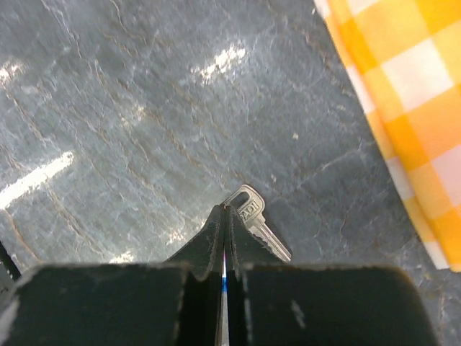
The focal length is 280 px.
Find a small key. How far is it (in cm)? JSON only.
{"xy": [250, 212], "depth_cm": 16.3}
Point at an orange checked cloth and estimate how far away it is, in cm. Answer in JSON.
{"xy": [399, 46], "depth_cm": 12.9}
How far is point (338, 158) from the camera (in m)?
0.151
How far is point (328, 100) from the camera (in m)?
0.146
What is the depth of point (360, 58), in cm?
13.2
